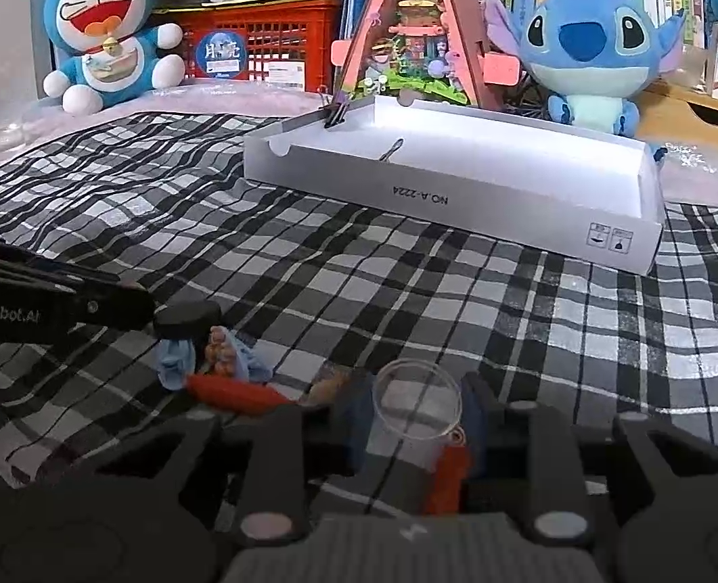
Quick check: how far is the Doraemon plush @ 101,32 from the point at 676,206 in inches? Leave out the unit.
29.3

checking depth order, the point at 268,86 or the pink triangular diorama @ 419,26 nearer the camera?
pink triangular diorama @ 419,26

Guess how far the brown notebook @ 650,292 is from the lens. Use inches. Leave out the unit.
not in frame

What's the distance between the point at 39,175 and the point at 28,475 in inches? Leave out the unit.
14.3

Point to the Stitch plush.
588,46

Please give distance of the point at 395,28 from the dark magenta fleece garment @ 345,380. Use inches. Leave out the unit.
no dark magenta fleece garment visible

